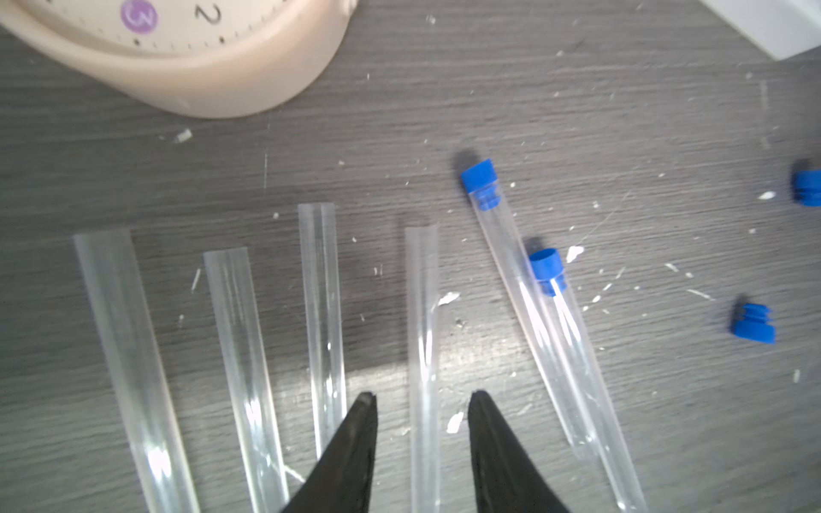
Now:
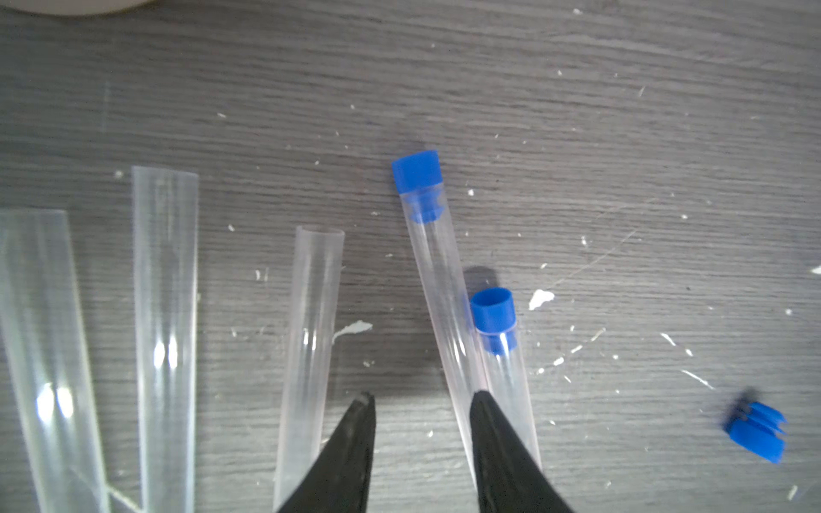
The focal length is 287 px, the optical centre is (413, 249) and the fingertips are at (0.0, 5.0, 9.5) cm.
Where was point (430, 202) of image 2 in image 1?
[491, 194]
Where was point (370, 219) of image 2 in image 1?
[447, 216]
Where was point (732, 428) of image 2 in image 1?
[736, 329]
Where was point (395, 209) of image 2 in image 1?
[463, 206]
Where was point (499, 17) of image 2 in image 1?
[511, 66]
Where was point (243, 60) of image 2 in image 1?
[351, 123]
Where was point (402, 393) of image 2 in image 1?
[488, 344]
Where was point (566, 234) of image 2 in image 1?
[582, 202]
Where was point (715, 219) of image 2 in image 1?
[683, 173]
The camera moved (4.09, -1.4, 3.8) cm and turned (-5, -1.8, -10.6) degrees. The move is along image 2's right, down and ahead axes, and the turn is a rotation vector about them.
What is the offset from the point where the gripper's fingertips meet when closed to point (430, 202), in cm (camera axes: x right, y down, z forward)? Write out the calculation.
Same point in image 1: (491, 194)
Lens distortion: small
Corrected for the turn = (491, 194) rotated by (5, 1.8, 10.6) degrees = (514, 184)
Shift in x = 514 - 430 = 84 px
Pixels from centre = 514 - 413 = 101 px
Depth = (focal length * move right - pixels from centre * move ahead) / shift = (287 * 4.09 - 101 * 3.8) / 84 = (1173.83 - 383.8) / 84 = 790.03 / 84 = 9.4 cm
Right of the camera = (x - centre x) * depth / focal length = (430 - 413) * 9.4 / 287 = 0.6 cm
Down from the camera = (y - centre y) * depth / focal length = (202 - 249) * 9.4 / 287 = -1.5 cm
Offset = (right, down, depth) - fingertips = (0.6, -1.5, 9.4) - (0.0, 5.0, 9.5) = (0.6, -6.5, -0.1) cm
Would closing now pinch that exact spot? no
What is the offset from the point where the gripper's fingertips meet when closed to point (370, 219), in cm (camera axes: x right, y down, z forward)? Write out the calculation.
Same point in image 1: (447, 216)
Lens distortion: small
Corrected for the turn = (447, 216) rotated by (5, 1.8, 10.6) degrees = (465, 198)
Shift in x = 465 - 370 = 95 px
Pixels from centre = 465 - 413 = 52 px
Depth = (focal length * move right - pixels from centre * move ahead) / shift = (287 * 4.09 - 52 * 3.8) / 95 = (1173.83 - 197.6) / 95 = 976.23 / 95 = 10.3 cm
Right of the camera = (x - centre x) * depth / focal length = (370 - 413) * 10.3 / 287 = -1.5 cm
Down from the camera = (y - centre y) * depth / focal length = (219 - 249) * 10.3 / 287 = -1.1 cm
Offset = (right, down, depth) - fingertips = (-1.5, -1.1, 10.3) - (0.0, 5.0, 9.5) = (-1.5, -6.1, 0.8) cm
Would closing now pinch that exact spot? no
